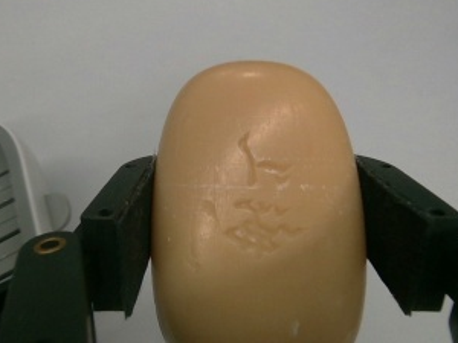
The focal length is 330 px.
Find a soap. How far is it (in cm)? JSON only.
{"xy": [260, 255], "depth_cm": 7.3}
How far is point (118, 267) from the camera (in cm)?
6.8
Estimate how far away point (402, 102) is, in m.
0.254
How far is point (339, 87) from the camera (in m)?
0.258
